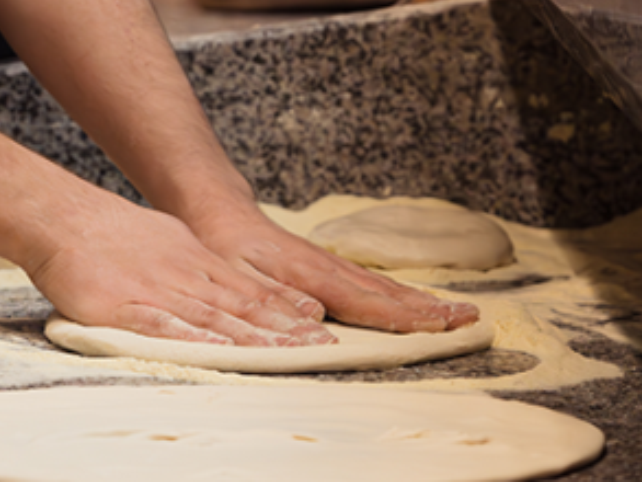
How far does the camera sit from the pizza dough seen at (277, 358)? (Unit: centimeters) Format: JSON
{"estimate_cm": 96.8}
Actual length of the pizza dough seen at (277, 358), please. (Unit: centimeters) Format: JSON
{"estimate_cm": 24.3}
